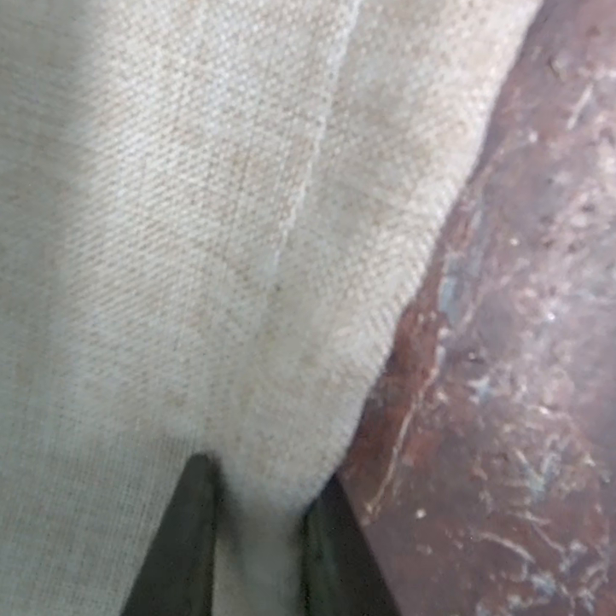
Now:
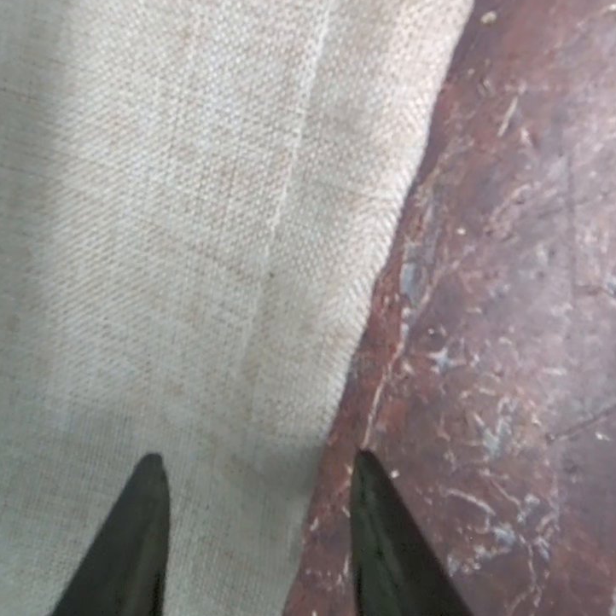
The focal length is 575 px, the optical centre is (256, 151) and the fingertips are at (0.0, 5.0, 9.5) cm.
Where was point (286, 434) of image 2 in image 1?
[276, 476]
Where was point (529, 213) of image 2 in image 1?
[598, 223]
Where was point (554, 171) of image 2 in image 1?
out of view
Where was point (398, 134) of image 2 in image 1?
[445, 133]
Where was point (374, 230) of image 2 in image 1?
[403, 252]
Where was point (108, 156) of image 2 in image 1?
[96, 139]
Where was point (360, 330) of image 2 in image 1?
[379, 363]
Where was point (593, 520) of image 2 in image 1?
out of view
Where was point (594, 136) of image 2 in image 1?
out of view
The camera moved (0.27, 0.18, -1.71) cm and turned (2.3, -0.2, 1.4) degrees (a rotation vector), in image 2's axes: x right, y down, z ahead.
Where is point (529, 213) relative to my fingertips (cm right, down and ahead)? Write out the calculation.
In image 1: (598, 223)
Lens distortion: small
With the camera's turn undone = (598, 223) rotated by (-2.3, 0.2, -1.4) degrees = (605, 238)
Parallax in x = 605 - 529 = 76 px
Pixels from centre = 605 - 256 = 349 px
Depth = (focal length * move right - pixels from centre * move ahead) / parallax = (575 * 0.27 - 349 * (-1.71)) / 76 = (155.25 - (-596.79)) / 76 = 752.04 / 76 = 9.9 cm
Right of the camera = (x - centre x) * depth / focal length = (529 - 256) * 9.9 / 575 = 4.7 cm
Down from the camera = (y - centre y) * depth / focal length = (213 - 151) * 9.9 / 575 = 1.1 cm
Offset = (right, down, depth) - fingertips = (4.7, 1.1, 9.9) - (0.0, 5.0, 9.5) = (4.7, -3.9, 0.4) cm
Would the fingertips close on that exact spot? no
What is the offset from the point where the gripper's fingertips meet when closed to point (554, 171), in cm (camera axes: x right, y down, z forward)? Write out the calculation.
In image 1: out of view, so can't triangulate
Depth ~ 9.8 cm
Right of the camera = (x - centre x) * depth / focal length = (554 - 256) * 9.8 / 575 = 5.1 cm
Down from the camera = (y - centre y) * depth / focal length = (171 - 151) * 9.8 / 575 = 0.3 cm
Offset = (right, down, depth) - fingertips = (5.1, 0.3, 9.8) - (0.0, 5.0, 9.5) = (5.1, -4.7, 0.3) cm
Would the fingertips close on that exact spot? no
